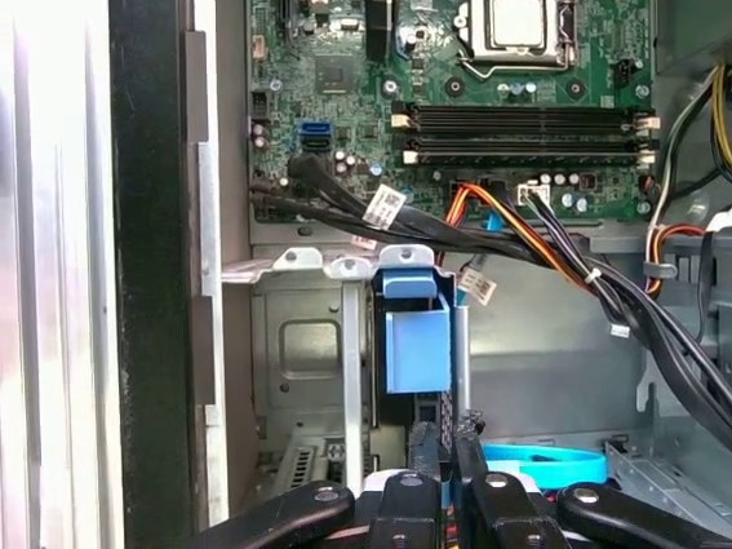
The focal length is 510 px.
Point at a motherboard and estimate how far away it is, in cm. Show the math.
Pixel: (431, 61)
Edges: (251, 76), (651, 76)
Apparent size = 651 − 251 = 400 px
Physical size ≈ 24.5 cm
Distance from the camera = focal length × physical size ÷ apparent size = 510 × 24.5 ÷ 400 = 31.2 cm
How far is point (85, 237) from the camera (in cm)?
30.2
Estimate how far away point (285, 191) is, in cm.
28.9
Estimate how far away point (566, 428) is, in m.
0.34
